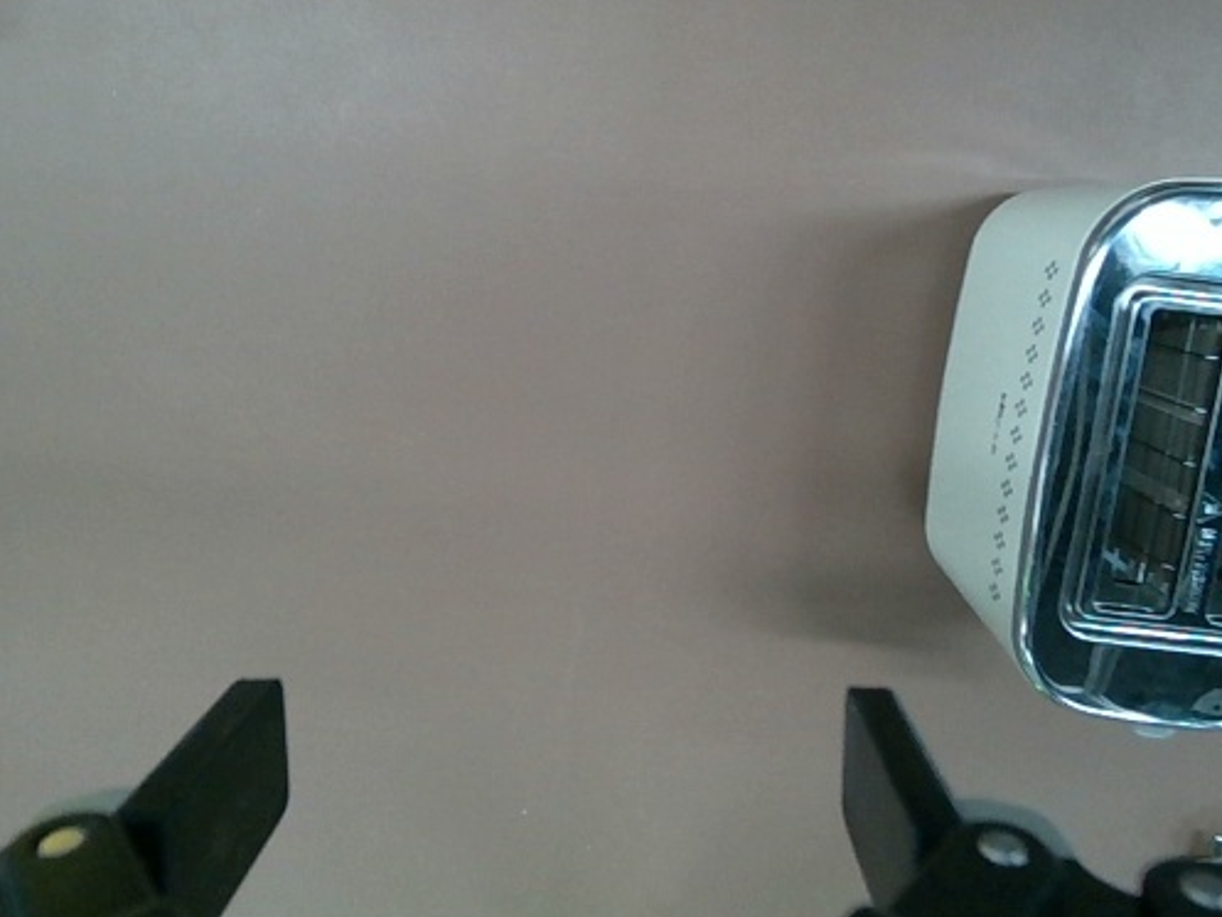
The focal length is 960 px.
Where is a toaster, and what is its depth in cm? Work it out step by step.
Pixel: (1178, 382)
Edge pixels: (1109, 717), (1217, 179)
Apparent span = √((1217 - 1109)² + (717 - 179)²) = 549 px
True span ≈ 24.9 cm
Distance = focal length × true span / apparent span = 960 × 24.9 / 549 = 43.5 cm
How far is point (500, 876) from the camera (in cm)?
65.7
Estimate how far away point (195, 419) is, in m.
0.613
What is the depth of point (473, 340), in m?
0.601
